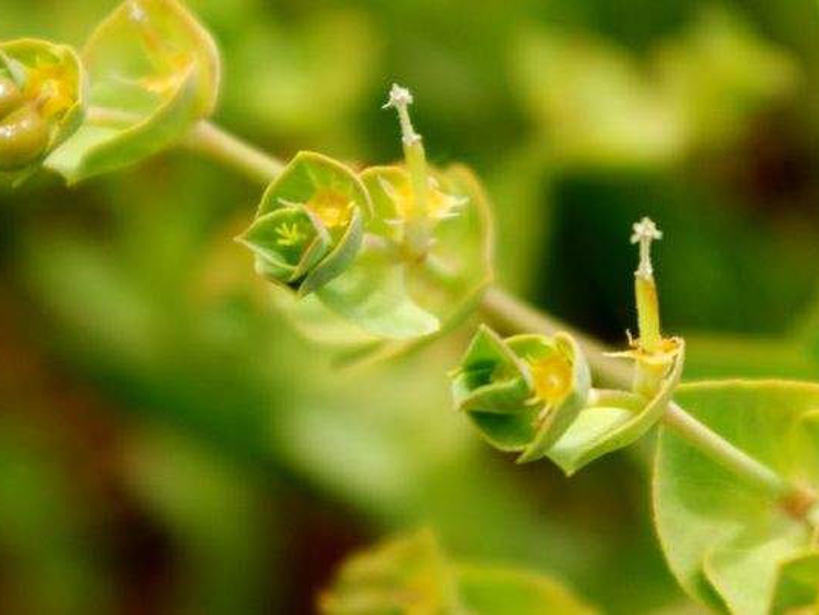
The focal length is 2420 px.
The green stem at column 525, row 321: how wide in millimeters? Leave out the unit.
1

Straight-line distance, the glossy green leaf at column 140, row 86 to the green seed capsule at column 14, row 140 in millimeters? Leave out the unit.
12

Report the depth value at the glossy green leaf at column 140, row 86. Report lengths in millimeters. Leave out the unit.
101

Tell me the distance from the viewpoint to the curled bract at column 308, row 224. Report lengths in millimeters. Leave out the unit.
89

